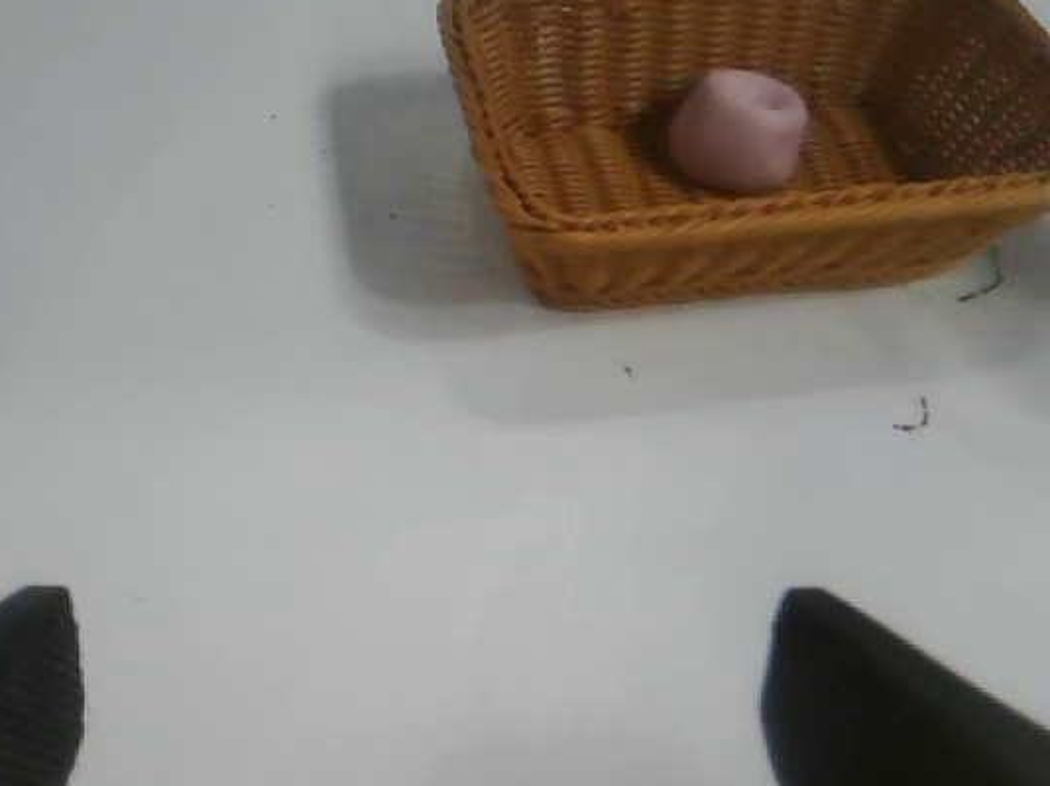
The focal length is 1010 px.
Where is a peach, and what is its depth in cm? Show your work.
Pixel: (736, 128)
Endpoints: (672, 114), (803, 149)
Size in pixels = √((803 − 672)² + (149 − 114)²) = 136 px
Actual size ≈ 6.2 cm
Depth = focal length × actual size / size in pixels = 1010 × 6.2 / 136 = 46.0 cm
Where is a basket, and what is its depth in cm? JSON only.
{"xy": [577, 228], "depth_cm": 36.5}
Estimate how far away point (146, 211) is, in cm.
47.0
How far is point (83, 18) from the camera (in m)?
0.551
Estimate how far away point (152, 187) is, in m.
0.479
